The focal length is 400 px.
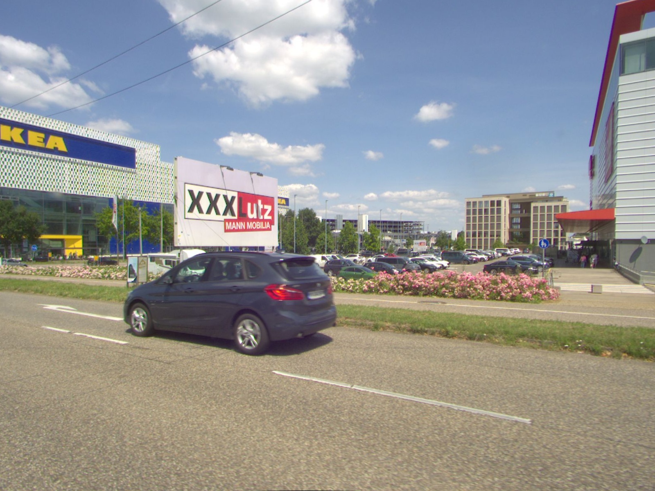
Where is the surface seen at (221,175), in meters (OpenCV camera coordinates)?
(-5.81, -3.66, 21.66)

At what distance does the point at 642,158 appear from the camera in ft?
147

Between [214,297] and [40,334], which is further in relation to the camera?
[40,334]

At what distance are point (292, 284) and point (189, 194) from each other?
15.6m

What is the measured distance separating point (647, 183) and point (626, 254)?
7409mm

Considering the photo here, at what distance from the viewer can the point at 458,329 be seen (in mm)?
7623

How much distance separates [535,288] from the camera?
507 inches

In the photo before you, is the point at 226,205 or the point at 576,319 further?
the point at 226,205

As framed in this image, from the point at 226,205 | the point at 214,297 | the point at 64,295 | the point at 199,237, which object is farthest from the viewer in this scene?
the point at 226,205

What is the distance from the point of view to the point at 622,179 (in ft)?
150

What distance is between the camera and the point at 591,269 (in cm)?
4697

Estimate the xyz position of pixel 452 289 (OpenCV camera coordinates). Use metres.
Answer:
(3.86, 1.29, 12.67)

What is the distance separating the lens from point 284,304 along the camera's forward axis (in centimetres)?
576

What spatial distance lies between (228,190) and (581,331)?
18488 millimetres

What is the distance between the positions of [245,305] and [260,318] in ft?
1.02

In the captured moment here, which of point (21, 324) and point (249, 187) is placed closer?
point (21, 324)

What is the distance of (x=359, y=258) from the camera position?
74131mm

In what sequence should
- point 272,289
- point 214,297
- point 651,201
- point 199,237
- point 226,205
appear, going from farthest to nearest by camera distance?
point 651,201 → point 226,205 → point 199,237 → point 214,297 → point 272,289

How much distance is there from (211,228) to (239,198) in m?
2.79

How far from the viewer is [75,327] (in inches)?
323

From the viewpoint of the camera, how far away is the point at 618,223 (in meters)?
46.0

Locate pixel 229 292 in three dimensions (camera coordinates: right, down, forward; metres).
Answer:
(-1.56, 0.72, 6.24)

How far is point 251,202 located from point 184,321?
17.6m
